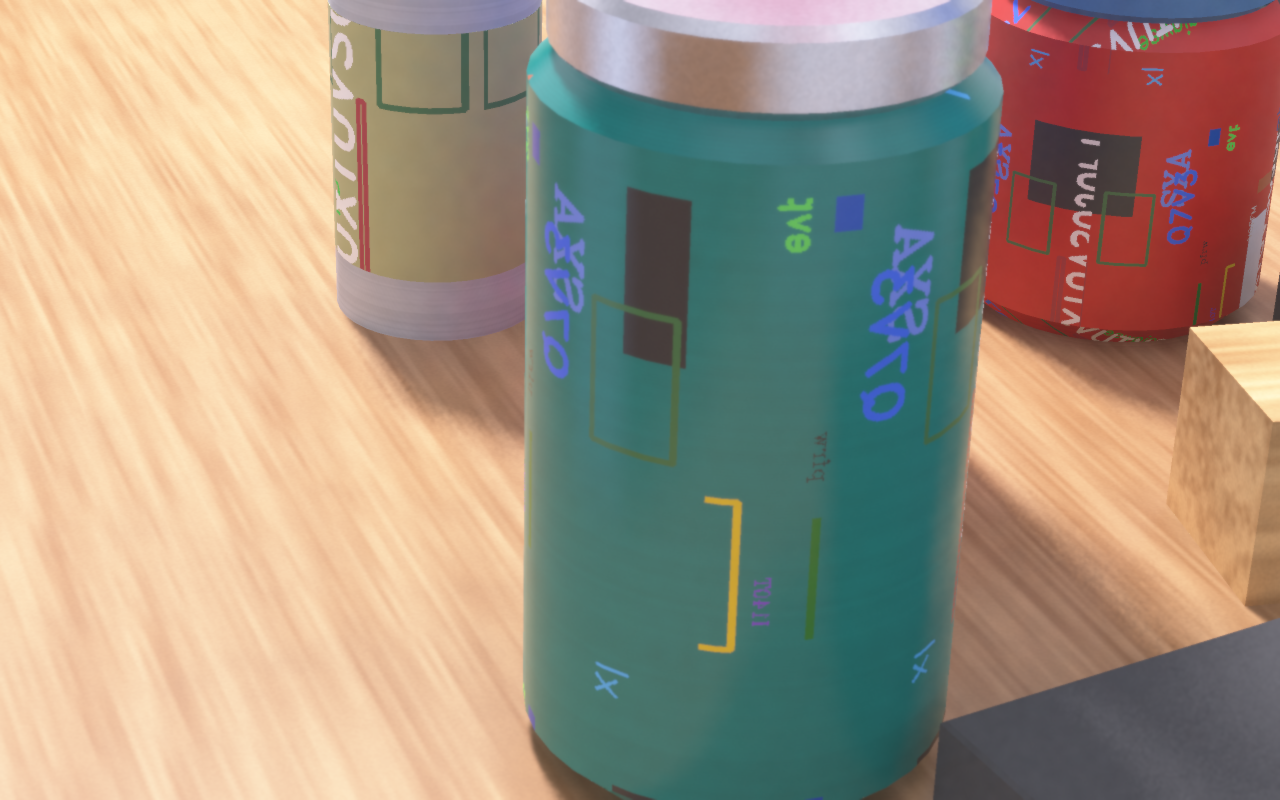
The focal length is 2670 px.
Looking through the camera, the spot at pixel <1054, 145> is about 23.9 in away.
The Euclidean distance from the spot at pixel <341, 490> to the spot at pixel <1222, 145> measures 8.4 in.
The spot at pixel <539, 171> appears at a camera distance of 16.7 in.
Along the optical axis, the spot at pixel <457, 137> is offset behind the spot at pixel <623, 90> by 7.7 in.
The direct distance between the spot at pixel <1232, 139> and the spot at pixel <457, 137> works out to 6.9 in.
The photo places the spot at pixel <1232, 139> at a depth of 23.9 in.
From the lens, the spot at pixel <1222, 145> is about 23.9 in away.
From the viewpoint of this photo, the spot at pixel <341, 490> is 22.0 in away.
